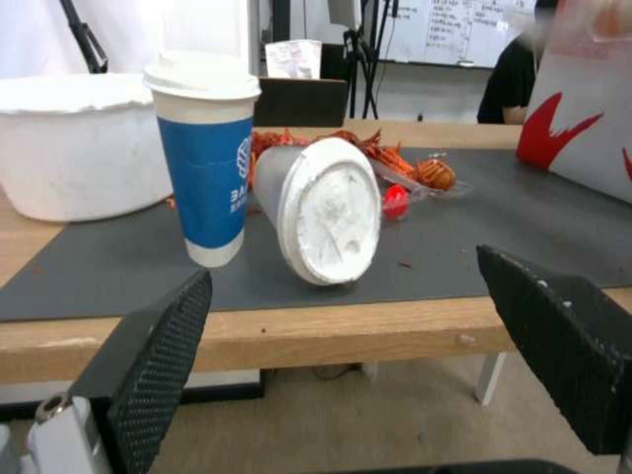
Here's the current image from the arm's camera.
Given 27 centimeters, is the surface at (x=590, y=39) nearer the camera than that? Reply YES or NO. NO
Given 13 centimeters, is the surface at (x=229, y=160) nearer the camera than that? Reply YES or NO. NO
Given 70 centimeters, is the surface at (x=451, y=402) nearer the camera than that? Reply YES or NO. NO
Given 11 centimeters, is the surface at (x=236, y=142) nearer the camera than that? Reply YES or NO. NO
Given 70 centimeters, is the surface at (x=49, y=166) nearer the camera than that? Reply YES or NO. YES
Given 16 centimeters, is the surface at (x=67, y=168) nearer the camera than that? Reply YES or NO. NO
